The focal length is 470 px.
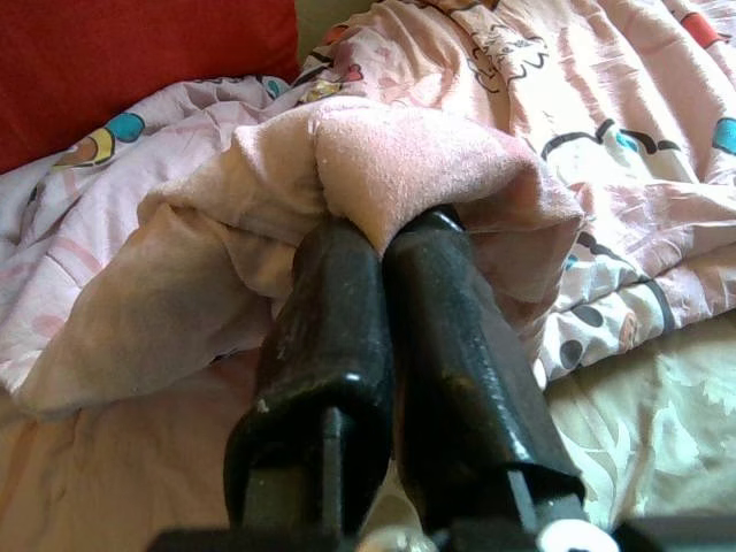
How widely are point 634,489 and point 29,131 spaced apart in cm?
57.5

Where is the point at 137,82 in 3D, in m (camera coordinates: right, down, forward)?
(-0.240, -0.203, 0.483)

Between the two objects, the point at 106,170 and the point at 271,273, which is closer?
the point at 271,273

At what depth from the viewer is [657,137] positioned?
46.3cm

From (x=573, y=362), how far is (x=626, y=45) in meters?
0.457

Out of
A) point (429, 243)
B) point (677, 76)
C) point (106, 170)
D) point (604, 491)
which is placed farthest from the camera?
point (677, 76)

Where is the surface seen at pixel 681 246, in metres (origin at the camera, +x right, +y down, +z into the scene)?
(0.251, -0.021, 0.352)

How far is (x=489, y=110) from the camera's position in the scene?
51.1cm

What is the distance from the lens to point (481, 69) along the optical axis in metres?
0.554

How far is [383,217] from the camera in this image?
0.246ft

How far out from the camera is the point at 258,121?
56.4 centimetres

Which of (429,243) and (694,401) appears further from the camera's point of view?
(694,401)

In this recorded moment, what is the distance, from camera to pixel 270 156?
0.091m

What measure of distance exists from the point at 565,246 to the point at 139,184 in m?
0.407

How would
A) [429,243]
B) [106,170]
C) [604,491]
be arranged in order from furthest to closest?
[106,170] → [604,491] → [429,243]

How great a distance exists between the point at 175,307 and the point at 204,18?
1.600 ft

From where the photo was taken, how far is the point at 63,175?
41.6cm

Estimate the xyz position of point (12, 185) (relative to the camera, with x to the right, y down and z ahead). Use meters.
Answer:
(-0.325, -0.081, 0.421)

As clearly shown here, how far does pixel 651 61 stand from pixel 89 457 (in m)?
0.684

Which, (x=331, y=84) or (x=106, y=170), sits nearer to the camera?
(x=106, y=170)

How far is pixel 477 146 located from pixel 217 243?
6.3cm

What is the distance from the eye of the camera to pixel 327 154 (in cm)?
8.4

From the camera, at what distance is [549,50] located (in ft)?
1.848
